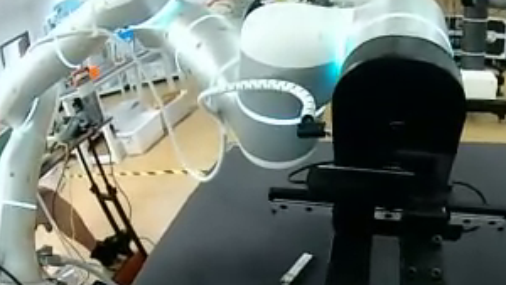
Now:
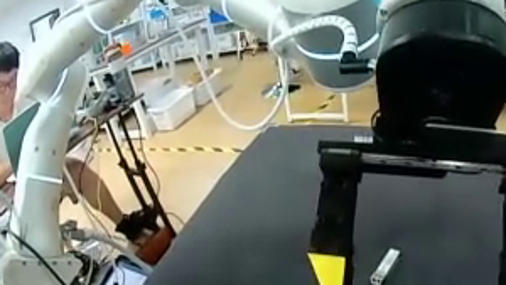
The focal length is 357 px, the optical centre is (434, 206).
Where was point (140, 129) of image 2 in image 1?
[110, 153]
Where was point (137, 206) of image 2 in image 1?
[110, 232]
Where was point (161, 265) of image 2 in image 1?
out of view
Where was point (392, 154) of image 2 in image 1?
moved
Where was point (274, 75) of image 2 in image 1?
hidden
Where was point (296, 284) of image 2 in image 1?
out of view
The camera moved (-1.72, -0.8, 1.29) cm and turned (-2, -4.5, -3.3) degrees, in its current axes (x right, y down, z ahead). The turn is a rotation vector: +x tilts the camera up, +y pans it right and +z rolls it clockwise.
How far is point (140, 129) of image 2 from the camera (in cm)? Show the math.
Match in image 1: (110, 153)
Lens distortion: too large to triangulate
Depth ≈ 229.9 cm
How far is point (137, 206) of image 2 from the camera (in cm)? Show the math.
Match in image 1: (110, 232)
Lens distortion: too large to triangulate
Depth ≈ 160.2 cm
